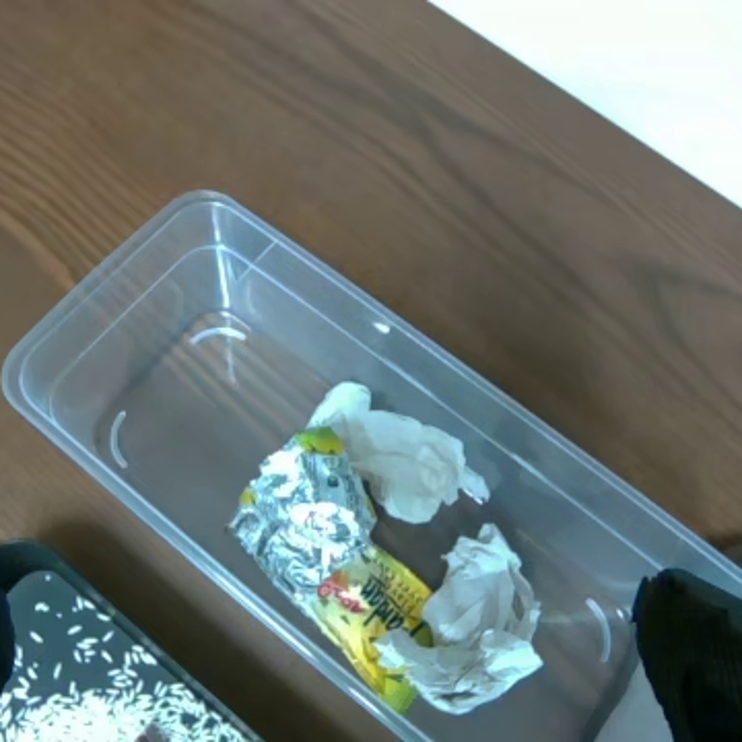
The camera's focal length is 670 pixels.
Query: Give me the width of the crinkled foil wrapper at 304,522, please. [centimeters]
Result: 6.6
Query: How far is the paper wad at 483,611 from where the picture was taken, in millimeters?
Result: 317
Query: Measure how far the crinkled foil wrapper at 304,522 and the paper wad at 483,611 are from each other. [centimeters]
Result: 9.5
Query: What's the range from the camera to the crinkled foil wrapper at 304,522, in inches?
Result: 12.4
